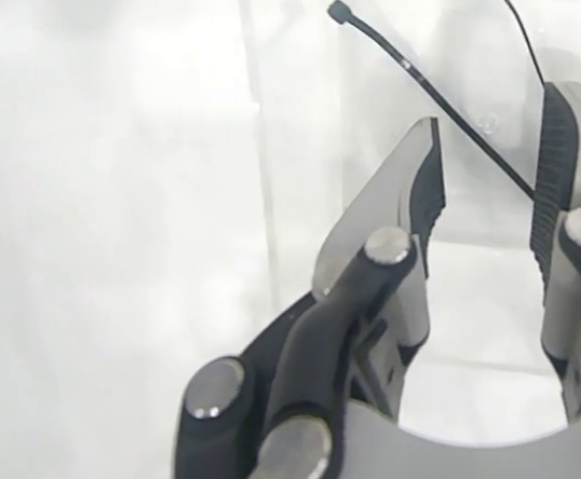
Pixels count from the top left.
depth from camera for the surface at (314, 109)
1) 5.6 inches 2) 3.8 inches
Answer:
1
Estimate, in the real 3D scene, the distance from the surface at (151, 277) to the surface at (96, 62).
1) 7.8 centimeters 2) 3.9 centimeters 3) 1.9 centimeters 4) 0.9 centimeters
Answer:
1
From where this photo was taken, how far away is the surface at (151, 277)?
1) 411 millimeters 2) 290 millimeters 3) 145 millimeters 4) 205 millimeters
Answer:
4
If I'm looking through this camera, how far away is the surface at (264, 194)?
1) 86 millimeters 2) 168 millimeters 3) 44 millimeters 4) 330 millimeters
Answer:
2
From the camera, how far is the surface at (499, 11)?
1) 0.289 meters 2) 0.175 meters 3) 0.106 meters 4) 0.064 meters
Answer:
3
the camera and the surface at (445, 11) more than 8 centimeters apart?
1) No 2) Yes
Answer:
2
